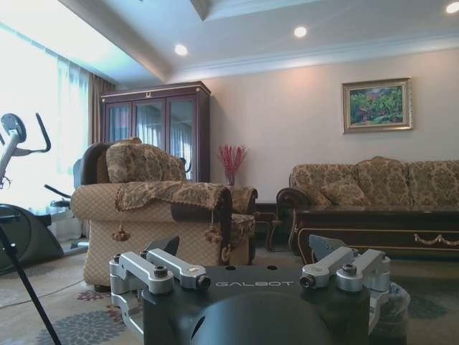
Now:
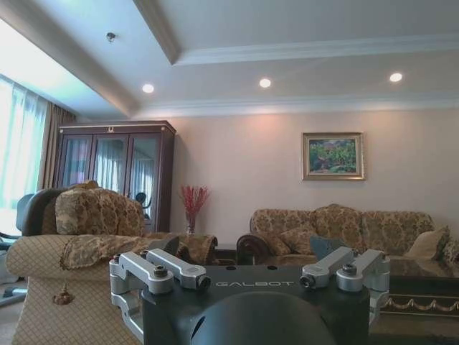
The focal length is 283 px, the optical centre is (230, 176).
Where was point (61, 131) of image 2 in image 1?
[103, 100]
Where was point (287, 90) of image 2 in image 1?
[324, 38]
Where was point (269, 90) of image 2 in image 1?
[305, 39]
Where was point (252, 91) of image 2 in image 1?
[287, 42]
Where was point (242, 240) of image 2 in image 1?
[282, 193]
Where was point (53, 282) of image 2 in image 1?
[110, 225]
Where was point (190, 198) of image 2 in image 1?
[228, 158]
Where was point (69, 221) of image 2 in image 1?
[119, 170]
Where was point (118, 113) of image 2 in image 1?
[154, 79]
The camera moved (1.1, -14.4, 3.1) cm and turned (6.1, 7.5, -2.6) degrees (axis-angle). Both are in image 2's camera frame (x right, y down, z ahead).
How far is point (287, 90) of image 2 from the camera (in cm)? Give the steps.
Same point in image 1: (324, 38)
Lens distortion: small
With the camera's turn undone = (324, 38) rotated by (-6.1, -7.5, 2.6) degrees = (286, 81)
Parallax in y = 81 - 90 = -9 px, too small to triangulate
Depth by eye ≈ 361.9 cm
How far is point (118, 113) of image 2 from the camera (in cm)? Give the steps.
Same point in image 1: (154, 79)
Lens distortion: small
With the camera's turn undone = (154, 79) rotated by (-6.1, -7.5, 2.6) degrees = (120, 104)
Parallax in y = 104 - 113 = -9 px, too small to triangulate
Depth by eye ≈ 397.8 cm
